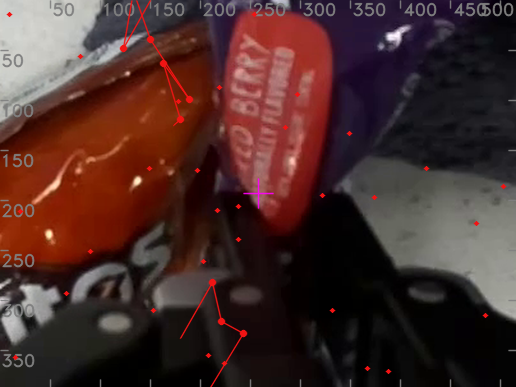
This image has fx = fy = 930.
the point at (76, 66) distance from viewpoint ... 21.0 cm
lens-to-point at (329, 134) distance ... 14.7 cm
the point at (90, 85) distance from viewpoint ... 19.6 cm
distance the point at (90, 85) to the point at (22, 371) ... 10.0 cm
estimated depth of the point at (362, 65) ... 14.2 cm
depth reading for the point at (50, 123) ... 19.7 cm
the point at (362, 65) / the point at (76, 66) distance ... 8.9 cm
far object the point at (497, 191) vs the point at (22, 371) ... the point at (497, 191)
